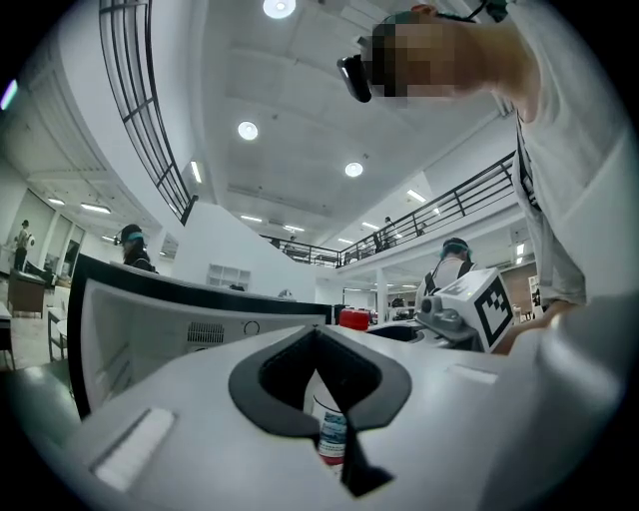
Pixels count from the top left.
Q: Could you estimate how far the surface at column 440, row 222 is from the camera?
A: 3421mm
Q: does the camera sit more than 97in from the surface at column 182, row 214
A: Yes
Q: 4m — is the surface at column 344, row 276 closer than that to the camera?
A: No
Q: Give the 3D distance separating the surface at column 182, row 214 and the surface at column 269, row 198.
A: 3786mm
